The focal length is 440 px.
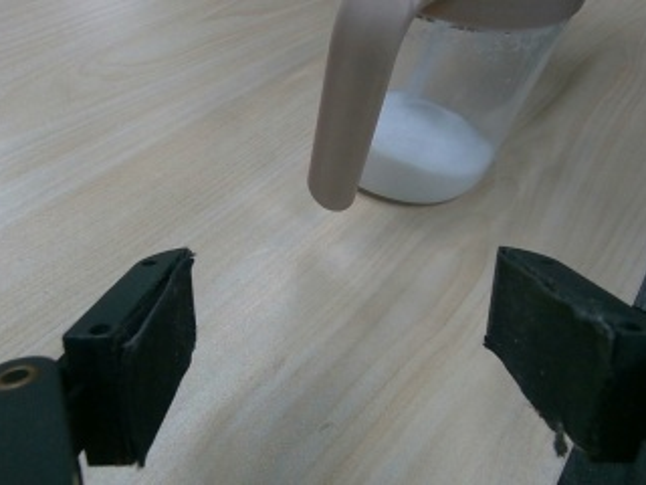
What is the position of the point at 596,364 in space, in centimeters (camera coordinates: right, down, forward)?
(4.0, 1.8, 6.6)

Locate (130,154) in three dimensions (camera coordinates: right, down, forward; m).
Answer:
(-0.083, -0.038, 0.183)

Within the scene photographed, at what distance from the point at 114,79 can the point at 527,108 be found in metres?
0.22

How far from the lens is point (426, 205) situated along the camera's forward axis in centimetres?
18.6

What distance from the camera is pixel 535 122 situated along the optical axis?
0.23m

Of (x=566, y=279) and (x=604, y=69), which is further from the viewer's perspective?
(x=604, y=69)

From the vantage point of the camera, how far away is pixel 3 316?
134mm

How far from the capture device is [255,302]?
0.487ft

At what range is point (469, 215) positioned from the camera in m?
0.18

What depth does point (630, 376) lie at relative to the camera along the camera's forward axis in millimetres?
64

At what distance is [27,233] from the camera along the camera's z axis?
0.502 ft

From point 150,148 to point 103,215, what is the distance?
40mm

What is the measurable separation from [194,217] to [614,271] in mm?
166

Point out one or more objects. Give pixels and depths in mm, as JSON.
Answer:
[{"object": "beige handle", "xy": [350, 104], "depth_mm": 118}]

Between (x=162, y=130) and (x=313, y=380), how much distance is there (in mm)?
132

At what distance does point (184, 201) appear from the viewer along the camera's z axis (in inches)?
6.77

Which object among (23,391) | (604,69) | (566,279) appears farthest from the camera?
(604,69)

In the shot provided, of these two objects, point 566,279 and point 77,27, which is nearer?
point 566,279
